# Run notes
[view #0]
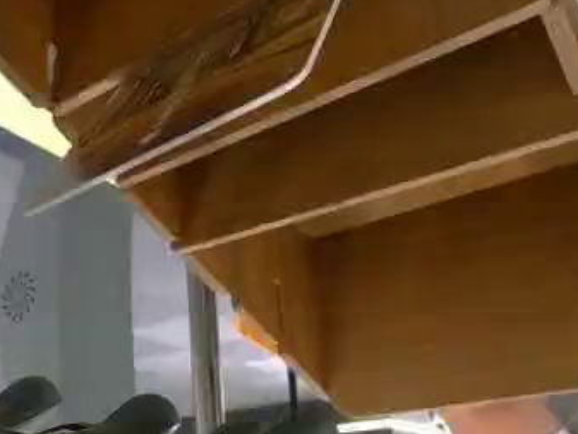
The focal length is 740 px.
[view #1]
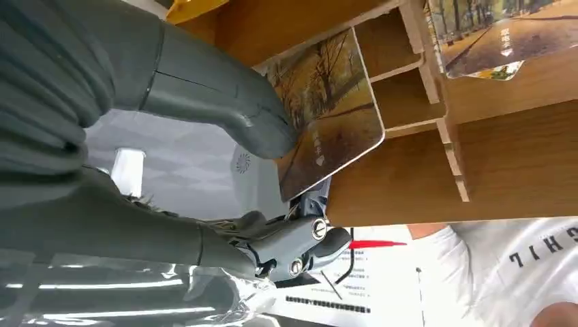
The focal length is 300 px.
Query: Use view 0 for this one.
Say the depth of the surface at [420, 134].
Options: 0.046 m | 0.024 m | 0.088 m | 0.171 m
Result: 0.171 m
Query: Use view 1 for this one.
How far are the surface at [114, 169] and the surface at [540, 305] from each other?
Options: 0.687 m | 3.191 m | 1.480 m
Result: 3.191 m
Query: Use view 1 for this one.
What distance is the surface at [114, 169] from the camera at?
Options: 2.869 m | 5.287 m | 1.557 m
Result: 2.869 m
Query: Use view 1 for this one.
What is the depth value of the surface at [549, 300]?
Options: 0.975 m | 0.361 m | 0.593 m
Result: 0.593 m
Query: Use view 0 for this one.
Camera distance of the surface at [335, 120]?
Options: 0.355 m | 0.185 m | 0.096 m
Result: 0.185 m
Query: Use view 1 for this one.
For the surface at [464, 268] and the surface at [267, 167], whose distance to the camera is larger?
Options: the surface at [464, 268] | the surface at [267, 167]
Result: the surface at [267, 167]
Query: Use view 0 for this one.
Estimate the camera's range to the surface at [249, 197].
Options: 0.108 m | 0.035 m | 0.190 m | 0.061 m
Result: 0.190 m
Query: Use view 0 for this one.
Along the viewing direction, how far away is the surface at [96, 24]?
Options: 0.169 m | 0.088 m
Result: 0.169 m
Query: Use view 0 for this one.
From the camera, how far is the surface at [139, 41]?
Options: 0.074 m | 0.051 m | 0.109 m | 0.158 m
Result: 0.158 m
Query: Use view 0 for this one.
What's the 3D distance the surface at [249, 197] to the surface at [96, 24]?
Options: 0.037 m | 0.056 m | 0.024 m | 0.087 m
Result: 0.056 m
